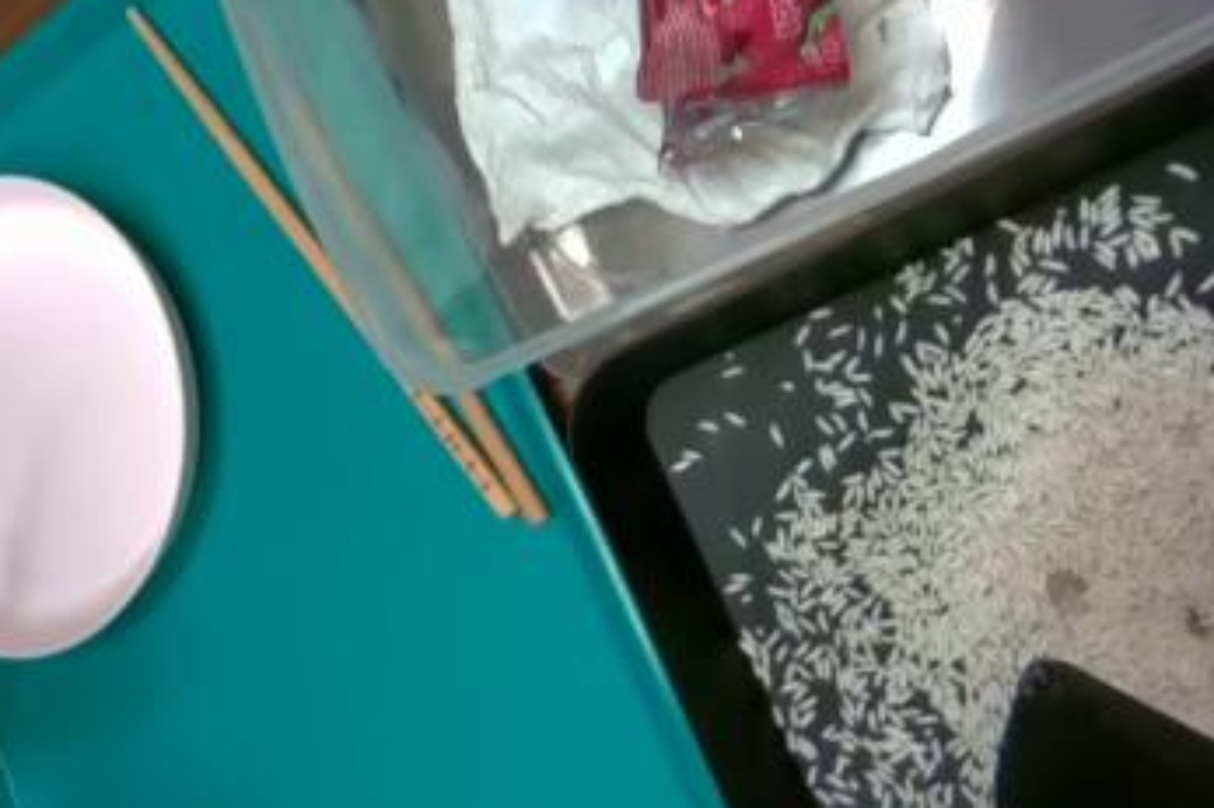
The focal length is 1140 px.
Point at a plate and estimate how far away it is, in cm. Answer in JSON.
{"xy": [15, 362], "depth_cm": 46.3}
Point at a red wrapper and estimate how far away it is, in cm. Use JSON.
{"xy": [746, 33], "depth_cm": 28.7}
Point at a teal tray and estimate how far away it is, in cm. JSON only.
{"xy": [358, 743], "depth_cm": 39.0}
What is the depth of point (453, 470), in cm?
37.6
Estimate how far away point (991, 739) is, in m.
0.305
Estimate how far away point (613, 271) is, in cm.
35.0
